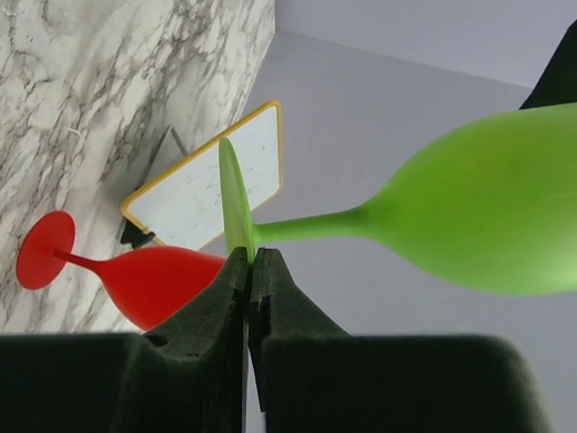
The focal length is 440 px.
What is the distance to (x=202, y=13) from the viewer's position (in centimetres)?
55.2

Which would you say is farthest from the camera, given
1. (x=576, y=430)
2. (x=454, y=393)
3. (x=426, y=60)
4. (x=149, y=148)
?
(x=426, y=60)

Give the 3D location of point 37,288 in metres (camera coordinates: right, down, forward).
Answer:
(-0.230, 0.066, 0.393)

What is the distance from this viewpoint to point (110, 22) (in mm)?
376

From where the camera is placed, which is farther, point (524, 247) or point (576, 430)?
point (576, 430)

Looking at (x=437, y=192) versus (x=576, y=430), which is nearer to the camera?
(x=437, y=192)

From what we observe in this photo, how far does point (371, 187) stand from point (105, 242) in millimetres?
517

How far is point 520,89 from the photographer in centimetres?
93.2

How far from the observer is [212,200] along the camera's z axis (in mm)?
590

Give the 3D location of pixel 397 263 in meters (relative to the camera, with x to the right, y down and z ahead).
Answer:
(0.196, 0.084, 0.793)

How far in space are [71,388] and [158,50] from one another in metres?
0.498

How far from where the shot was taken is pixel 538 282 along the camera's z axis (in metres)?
0.167

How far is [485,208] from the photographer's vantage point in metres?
0.158

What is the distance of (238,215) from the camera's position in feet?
0.491

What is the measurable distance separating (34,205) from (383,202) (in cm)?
30.9

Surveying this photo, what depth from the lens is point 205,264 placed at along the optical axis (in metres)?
0.359

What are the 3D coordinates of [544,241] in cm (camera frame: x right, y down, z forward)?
(9.0, 0.9, 15.6)

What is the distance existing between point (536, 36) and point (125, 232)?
31.50 inches

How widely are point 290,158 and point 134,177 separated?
1.327 feet

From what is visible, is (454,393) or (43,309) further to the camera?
(43,309)

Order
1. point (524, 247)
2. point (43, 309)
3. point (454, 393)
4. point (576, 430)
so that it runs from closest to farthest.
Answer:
point (454, 393), point (524, 247), point (43, 309), point (576, 430)

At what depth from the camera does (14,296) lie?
0.368 metres

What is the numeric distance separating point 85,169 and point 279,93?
0.582m
